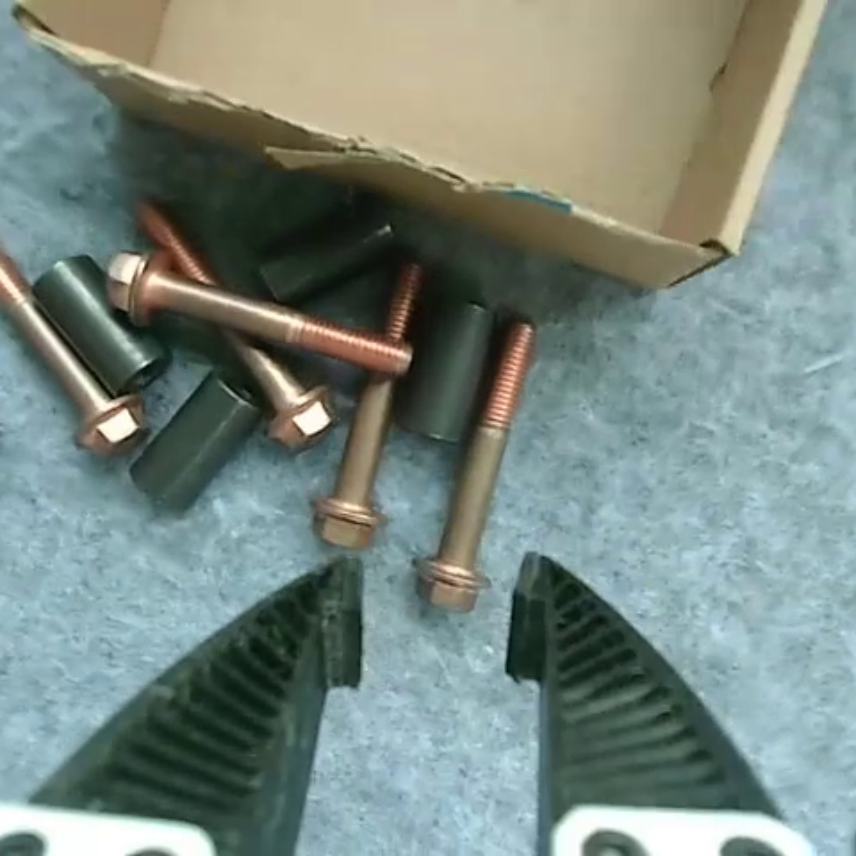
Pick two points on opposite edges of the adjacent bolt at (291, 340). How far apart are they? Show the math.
True size ≈ 7.3 cm
Edges: (109, 279), (397, 376)
Size in pixels = sqrt((397 - 109)^2 + (376 - 279)^2) = 304 px
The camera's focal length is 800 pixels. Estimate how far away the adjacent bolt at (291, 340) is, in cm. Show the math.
Depth = focal length * true size / size in pixels = 800 * 7.3 / 304 = 19.2 cm
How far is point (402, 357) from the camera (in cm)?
19.9
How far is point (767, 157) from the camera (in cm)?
15.7
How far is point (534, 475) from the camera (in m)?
0.214
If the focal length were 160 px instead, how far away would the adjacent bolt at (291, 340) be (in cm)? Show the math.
Depth = focal length * true size / size in pixels = 160 * 7.3 / 304 = 3.8 cm
